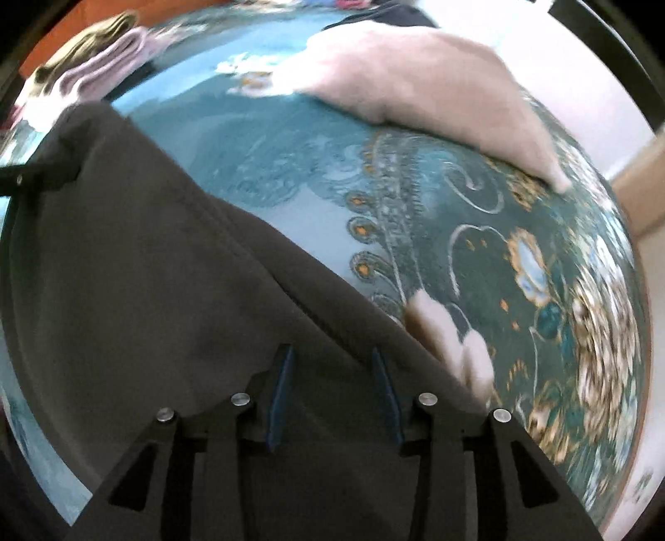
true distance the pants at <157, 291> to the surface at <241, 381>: 2.4 inches.
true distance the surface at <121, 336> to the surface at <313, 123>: 9.0 inches.
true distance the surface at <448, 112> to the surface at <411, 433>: 11.5 inches.
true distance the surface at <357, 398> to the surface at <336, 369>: 0.6 inches.
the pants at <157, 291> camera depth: 4.1 inches.
